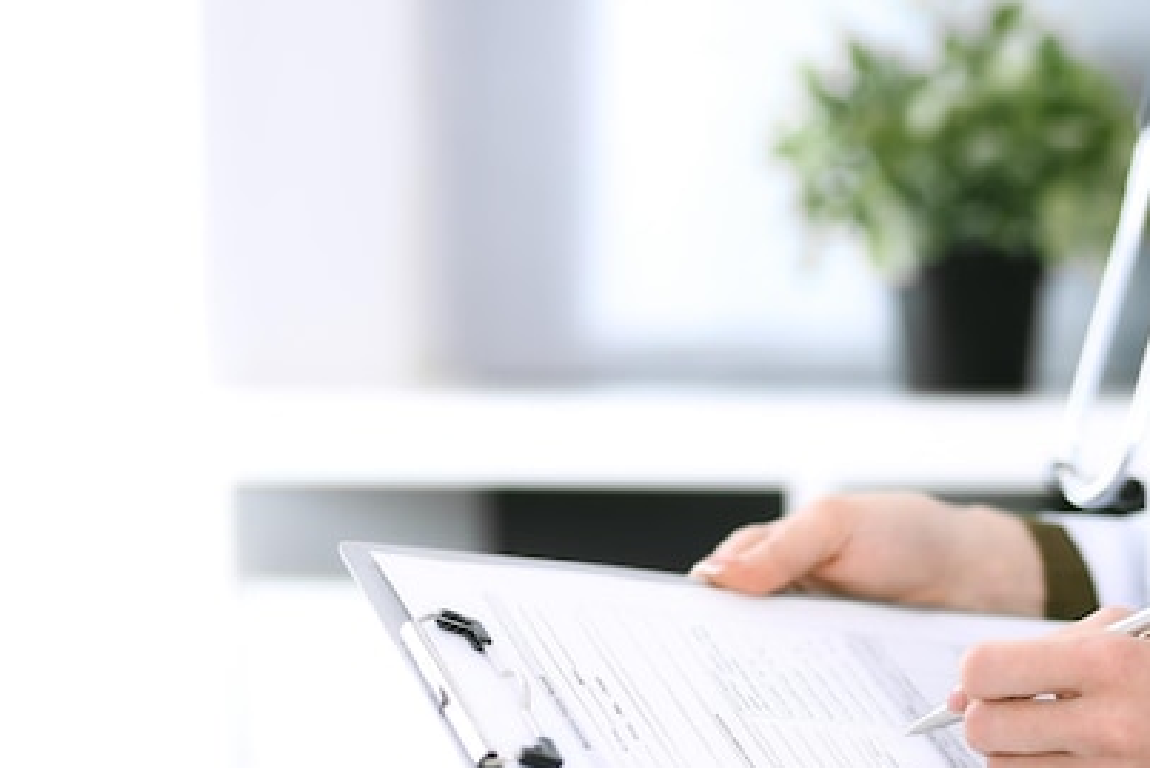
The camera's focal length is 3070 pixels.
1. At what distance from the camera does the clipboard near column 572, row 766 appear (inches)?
It's about 37.4 inches away.
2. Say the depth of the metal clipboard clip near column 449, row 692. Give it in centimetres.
96.9 centimetres or so.
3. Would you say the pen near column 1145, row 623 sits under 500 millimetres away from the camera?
No.
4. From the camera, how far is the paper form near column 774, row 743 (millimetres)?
Approximately 1009 millimetres.
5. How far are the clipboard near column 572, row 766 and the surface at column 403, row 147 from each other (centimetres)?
It's about 123.5 centimetres.
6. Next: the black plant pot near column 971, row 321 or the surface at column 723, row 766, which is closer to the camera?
the surface at column 723, row 766
